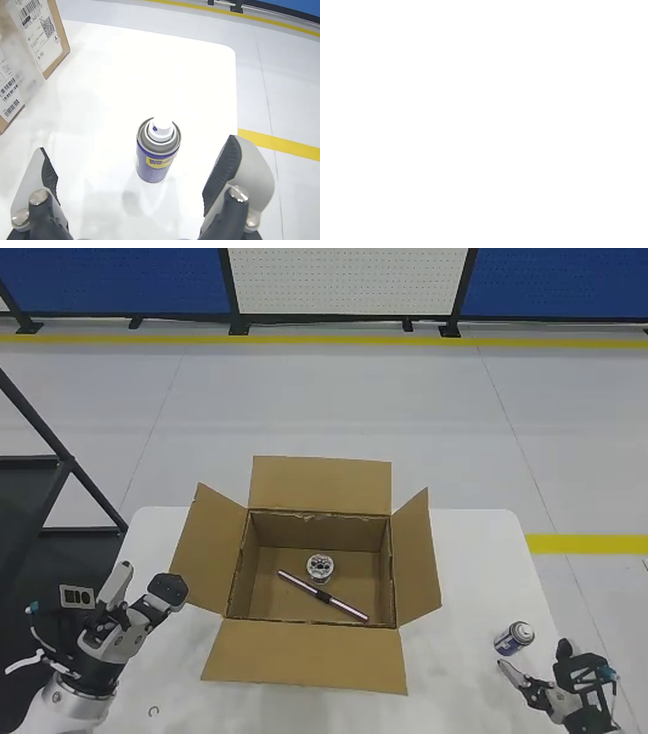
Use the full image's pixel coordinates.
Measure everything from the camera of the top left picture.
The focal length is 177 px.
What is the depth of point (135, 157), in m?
0.262
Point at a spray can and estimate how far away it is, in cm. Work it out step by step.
Pixel: (158, 153)
Endpoints: (136, 147), (176, 154)
Size in the image = sqrt((176 - 136)^2 + (154 - 147)^2) = 41 px
Actual size ≈ 4.0 cm
Distance from the camera = focal length * actual size / size in the image = 177 * 4.0 / 41 = 17.3 cm
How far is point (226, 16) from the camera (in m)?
1.802
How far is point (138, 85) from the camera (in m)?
0.332
